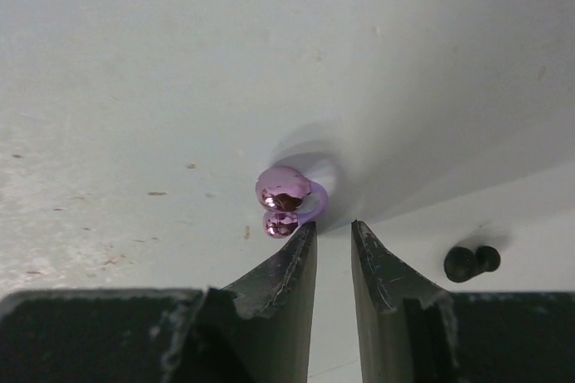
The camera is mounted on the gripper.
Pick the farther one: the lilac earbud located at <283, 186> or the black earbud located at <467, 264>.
The black earbud.

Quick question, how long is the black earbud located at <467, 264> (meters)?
0.027m.

